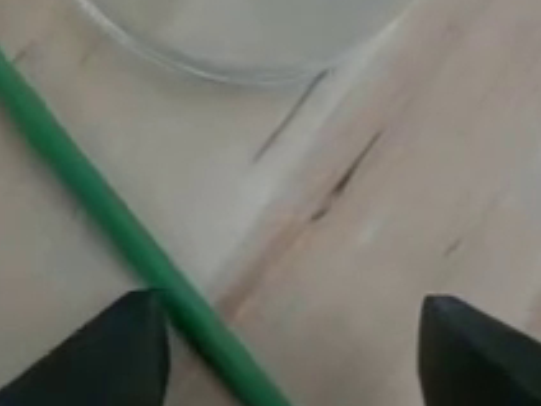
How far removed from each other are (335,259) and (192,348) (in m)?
0.03

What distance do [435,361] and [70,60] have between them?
0.211 ft

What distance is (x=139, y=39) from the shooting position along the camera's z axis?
12.0 cm

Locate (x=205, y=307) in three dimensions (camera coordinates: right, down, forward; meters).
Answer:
(-0.009, 0.015, 0.116)

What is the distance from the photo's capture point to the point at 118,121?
118 millimetres

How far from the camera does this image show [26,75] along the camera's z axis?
0.11 m

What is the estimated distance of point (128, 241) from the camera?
11.4cm

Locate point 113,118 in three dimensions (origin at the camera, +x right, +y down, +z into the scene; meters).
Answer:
(-0.023, -0.012, 0.118)

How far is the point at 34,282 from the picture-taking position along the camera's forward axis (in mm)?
112

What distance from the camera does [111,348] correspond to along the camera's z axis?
0.09 m

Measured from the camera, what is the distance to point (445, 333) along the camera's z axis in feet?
0.32

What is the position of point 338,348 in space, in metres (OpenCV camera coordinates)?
(0.010, 0.022, 0.124)

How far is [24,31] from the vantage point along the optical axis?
11.5cm

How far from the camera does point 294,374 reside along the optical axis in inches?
4.76
